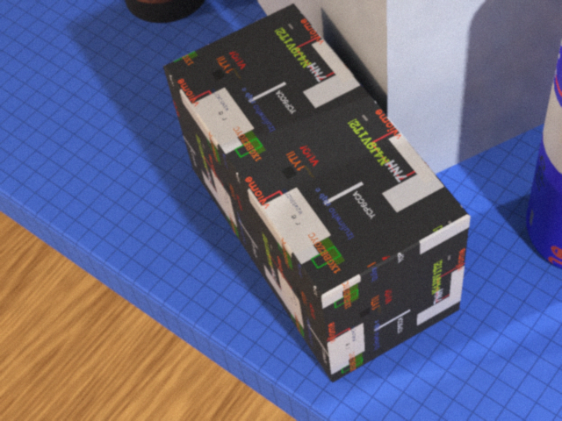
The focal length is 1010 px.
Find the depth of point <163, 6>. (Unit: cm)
52.6
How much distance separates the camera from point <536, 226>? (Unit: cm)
42.6
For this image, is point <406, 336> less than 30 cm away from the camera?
Nope
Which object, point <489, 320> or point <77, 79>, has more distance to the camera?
point <77, 79>
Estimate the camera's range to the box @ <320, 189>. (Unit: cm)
37.8
